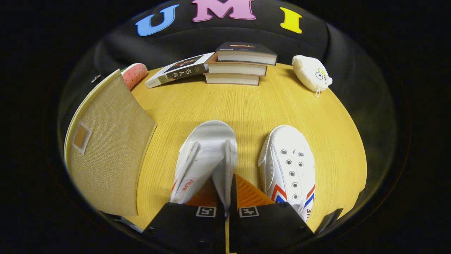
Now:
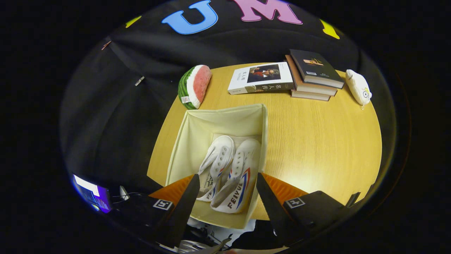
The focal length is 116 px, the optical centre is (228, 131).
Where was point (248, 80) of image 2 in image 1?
[165, 71]
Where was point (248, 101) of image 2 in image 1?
[158, 92]
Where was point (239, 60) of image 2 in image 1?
[178, 59]
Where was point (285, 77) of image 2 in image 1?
[200, 61]
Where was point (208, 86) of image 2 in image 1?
[138, 83]
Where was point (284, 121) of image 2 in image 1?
[183, 108]
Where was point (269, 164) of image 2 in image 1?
[148, 163]
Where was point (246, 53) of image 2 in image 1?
[187, 53]
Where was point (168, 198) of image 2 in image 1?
on the gripper
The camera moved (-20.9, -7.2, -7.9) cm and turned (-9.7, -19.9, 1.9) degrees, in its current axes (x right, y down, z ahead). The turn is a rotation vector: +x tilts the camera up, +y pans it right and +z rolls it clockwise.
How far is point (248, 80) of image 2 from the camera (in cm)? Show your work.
Match in image 1: (165, 71)
Lens distortion: too large to triangulate
Depth by eye ~ 42.2 cm
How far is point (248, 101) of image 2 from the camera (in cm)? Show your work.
Match in image 1: (158, 92)
Lens distortion: too large to triangulate
Depth by eye ~ 44.3 cm
